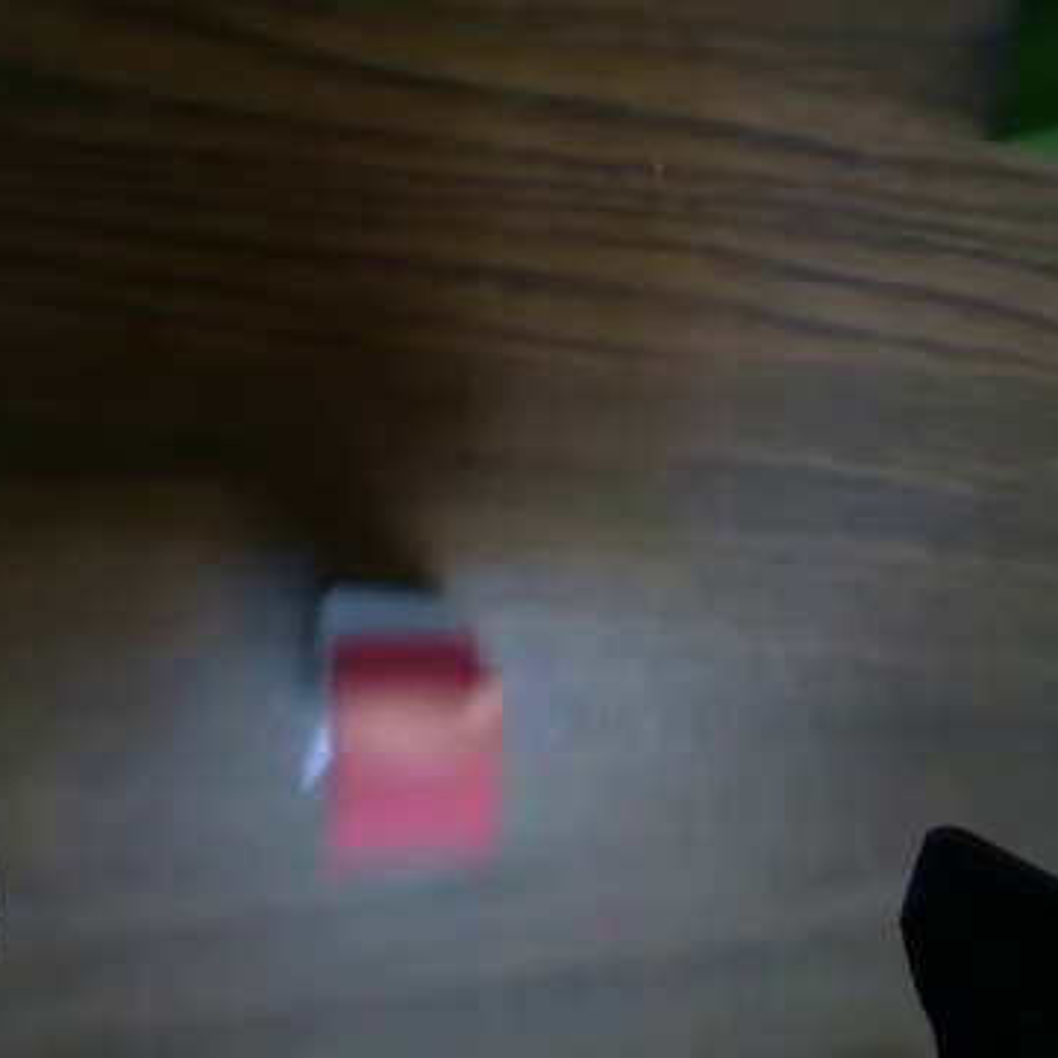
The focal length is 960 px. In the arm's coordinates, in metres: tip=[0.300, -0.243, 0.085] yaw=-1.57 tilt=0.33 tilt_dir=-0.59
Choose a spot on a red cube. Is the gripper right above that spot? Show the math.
Red cube: at (407, 756)
Spot straight below the gripper: (396, 708)
Offset right in the image ~ 0.001 m
Offset up in the image ~ -0.007 m
Image right, in the arm's axes = (cos(yaw), sin(yaw)) = (cos(-1.57), sin(-1.57)) = (0.001, -1.000)
Image up, in the arm's axes = (-sin(yaw), cos(yaw)) = (1.000, 0.001)
Move = offset right * image right + offset up * image up = 0.001 * (0.001, -1.000) + (-0.007) * (1.000, 0.001) = (-0.007, -0.001) m
Target = tip + move = (0.300, -0.243) + (-0.007, -0.001) = (0.293, -0.244) m
Length of the move = sqrt((-0.007)**2 + (-0.001)**2) = 0.007 m
Lined up (within 0.02 m)? 0.007 < 0.02, so yes
